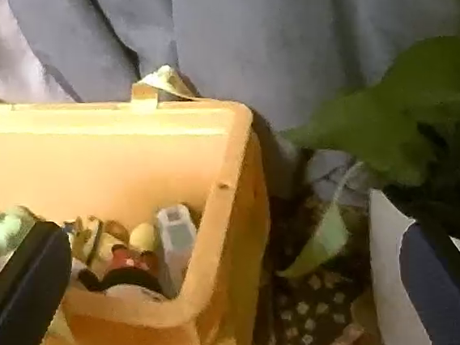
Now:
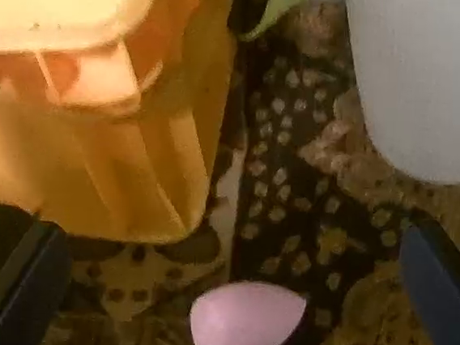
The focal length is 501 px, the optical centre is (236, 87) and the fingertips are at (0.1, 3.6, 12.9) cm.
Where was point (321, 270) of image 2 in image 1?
out of view
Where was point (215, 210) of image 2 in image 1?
out of view
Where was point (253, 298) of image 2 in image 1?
out of view
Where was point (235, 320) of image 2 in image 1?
out of view
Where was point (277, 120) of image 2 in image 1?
[301, 322]
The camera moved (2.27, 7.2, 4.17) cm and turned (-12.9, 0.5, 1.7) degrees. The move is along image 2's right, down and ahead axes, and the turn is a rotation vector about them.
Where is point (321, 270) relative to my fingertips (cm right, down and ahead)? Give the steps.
Match in image 1: out of view, so can't triangulate
Depth ≈ 24.8 cm
Right of the camera ≈ 4.4 cm
Down from the camera ≈ 9.6 cm
From the fingertips = (right, down, depth) - fingertips = (4.4, 9.6, 24.8) - (0.1, 3.6, 12.9) = (4.3, 6.0, 11.9) cm
Is that point where the fingertips would close? no
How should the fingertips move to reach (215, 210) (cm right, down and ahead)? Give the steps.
Match in image 1: out of view, so can't triangulate
Depth ≈ 28.4 cm
Right of the camera = (x - centre x) · depth / focal length = (215 - 236) · 28.4 / 501 = -1.2 cm
Down from the camera = (y - centre y) · depth / focal length = (210 - 87) · 28.4 / 501 = 7.0 cm
From the fingertips = (right, down, depth) - fingertips = (-1.2, 7.0, 28.4) - (0.1, 3.6, 12.9) = (-1.3, 3.4, 15.5) cm
Is that point where the fingertips would close? no
